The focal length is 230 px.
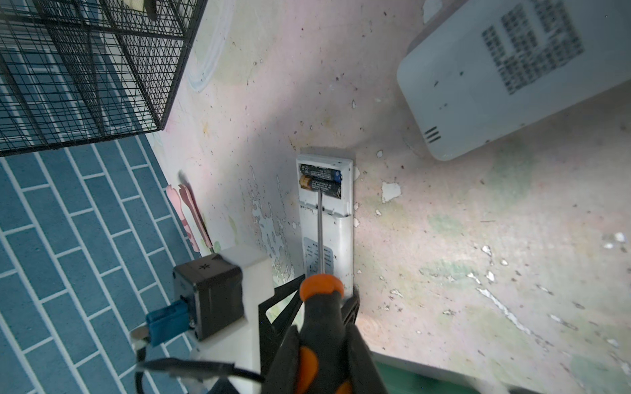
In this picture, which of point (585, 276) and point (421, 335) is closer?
point (585, 276)

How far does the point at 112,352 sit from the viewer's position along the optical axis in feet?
1.47

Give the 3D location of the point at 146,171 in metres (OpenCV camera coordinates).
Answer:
(-0.407, -0.055, 0.558)

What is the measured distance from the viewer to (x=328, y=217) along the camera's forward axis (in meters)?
0.17

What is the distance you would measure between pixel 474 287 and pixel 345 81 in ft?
0.49

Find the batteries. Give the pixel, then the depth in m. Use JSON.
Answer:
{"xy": [318, 183], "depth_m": 0.169}

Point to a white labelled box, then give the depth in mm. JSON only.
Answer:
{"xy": [497, 73], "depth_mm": 90}

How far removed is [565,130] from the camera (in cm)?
9.3

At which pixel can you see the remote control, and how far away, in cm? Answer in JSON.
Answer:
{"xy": [336, 240], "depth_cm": 17.1}

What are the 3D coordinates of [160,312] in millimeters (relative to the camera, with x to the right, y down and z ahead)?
(-74, 52, 108)

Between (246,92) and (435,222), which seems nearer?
(435,222)

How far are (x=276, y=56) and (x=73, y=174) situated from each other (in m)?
0.55

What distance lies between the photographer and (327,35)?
15.4 centimetres

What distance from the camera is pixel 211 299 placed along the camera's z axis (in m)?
0.11

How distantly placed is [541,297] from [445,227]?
5.6 centimetres

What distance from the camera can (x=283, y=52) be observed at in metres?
0.18

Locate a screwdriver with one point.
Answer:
(322,302)

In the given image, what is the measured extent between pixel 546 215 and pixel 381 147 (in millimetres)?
89

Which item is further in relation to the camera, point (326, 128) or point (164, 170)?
point (164, 170)

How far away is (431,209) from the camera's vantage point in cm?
14.0

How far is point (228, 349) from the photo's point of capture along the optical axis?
12.0 centimetres
